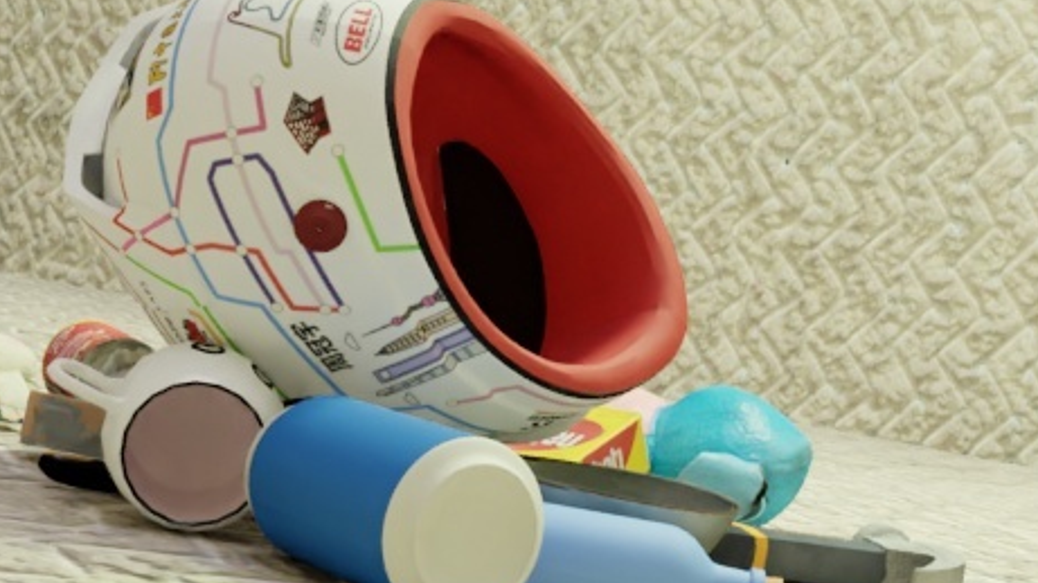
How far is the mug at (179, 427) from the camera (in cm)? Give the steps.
Edge pixels: (58, 390), (276, 392)
Physical size ~ 10.6 cm
Apparent size = sqrt((276 - 58)**2 + (392 - 390)**2) = 218 px
Focal length ~ 2070 px
Depth = focal length * physical size / apparent size = 2070 * 10.6 / 218 = 100.7 cm
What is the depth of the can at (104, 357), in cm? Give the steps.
Edge pixels: (46, 389), (145, 342)
Physical size ~ 7.4 cm
Apparent size = sqrt((145 - 46)**2 + (389 - 342)**2) = 110 px
Depth = focal length * physical size / apparent size = 2070 * 7.4 / 110 = 139.3 cm
